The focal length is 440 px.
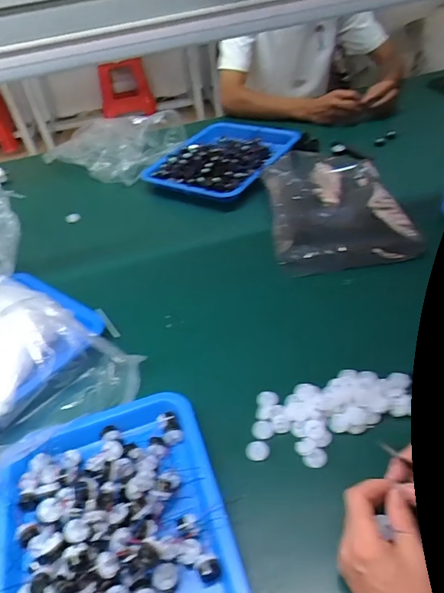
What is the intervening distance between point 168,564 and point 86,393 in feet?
0.886

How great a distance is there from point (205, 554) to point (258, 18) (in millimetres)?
570

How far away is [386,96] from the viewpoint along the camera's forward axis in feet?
3.988

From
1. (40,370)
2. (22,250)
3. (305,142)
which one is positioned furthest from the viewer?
(305,142)

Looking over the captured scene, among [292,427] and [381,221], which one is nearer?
[292,427]

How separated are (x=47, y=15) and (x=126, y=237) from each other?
47.5 centimetres

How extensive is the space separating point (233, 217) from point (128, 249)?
0.221 metres

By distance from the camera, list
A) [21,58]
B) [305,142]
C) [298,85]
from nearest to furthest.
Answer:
[21,58] < [305,142] < [298,85]

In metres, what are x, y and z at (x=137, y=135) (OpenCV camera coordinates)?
(-0.231, -0.439, 1.208)

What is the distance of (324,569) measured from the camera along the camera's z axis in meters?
0.427

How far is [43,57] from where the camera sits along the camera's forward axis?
18.83 inches

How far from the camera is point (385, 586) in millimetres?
348

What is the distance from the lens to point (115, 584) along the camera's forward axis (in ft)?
1.305

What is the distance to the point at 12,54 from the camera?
469mm

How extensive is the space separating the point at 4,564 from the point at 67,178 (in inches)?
37.21

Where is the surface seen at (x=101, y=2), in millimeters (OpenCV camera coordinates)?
(-126, -307, 464)

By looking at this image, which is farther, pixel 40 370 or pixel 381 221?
pixel 381 221

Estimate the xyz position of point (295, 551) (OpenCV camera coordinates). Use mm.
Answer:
(74, 253, 441)

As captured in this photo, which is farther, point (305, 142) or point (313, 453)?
point (305, 142)

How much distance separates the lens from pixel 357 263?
2.445ft

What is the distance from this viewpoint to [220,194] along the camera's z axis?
0.937 m

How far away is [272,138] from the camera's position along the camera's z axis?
3.802ft

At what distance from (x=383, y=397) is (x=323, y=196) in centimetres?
50.1
